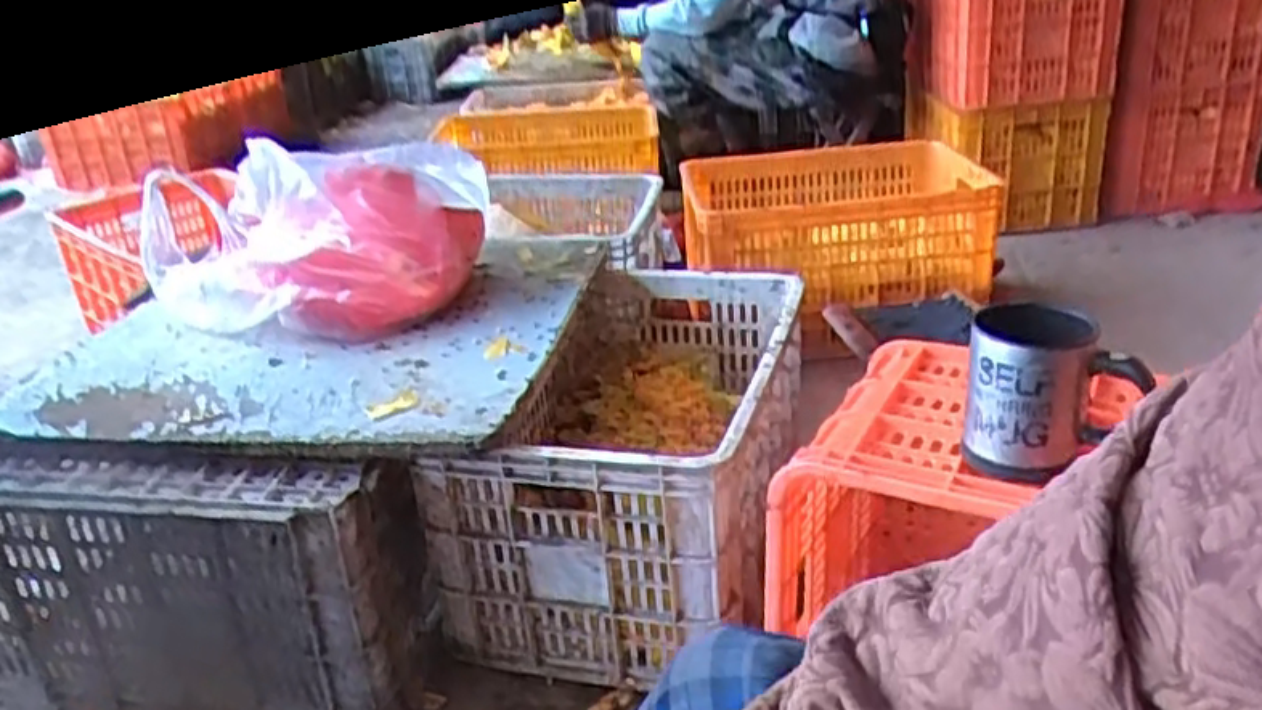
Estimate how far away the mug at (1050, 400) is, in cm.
76.3
